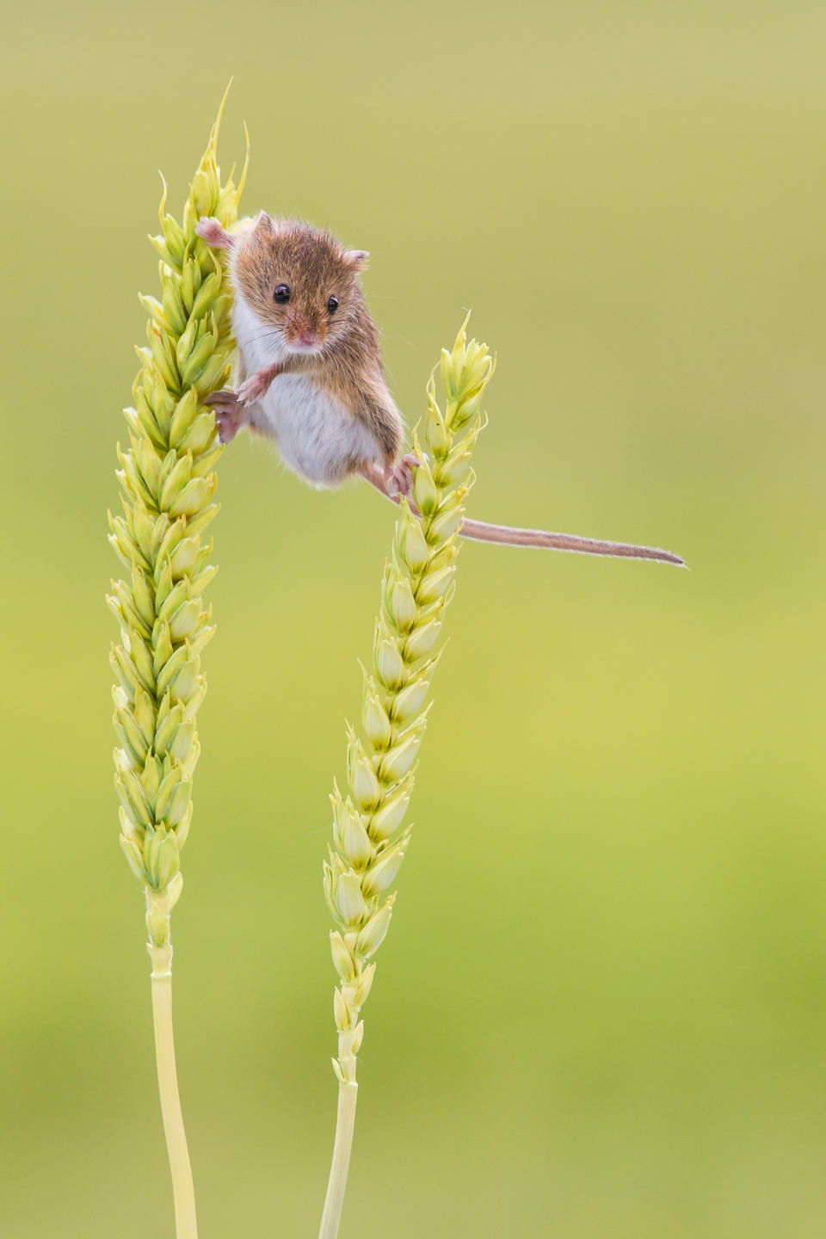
Q: depth check: the harvest mouse vs point (384, 710), which is farther
Options: the harvest mouse | point (384, 710)
A: the harvest mouse
Q: Please compute the straight-line distance between the harvest mouse at (329, 372) and the green wheat head at (169, 543).
Options: 8 centimeters | 5 centimeters
A: 8 centimeters
Q: Point (346, 389) vs point (180, 674): is the first one farther from the camera?
Options: Yes | No
A: Yes
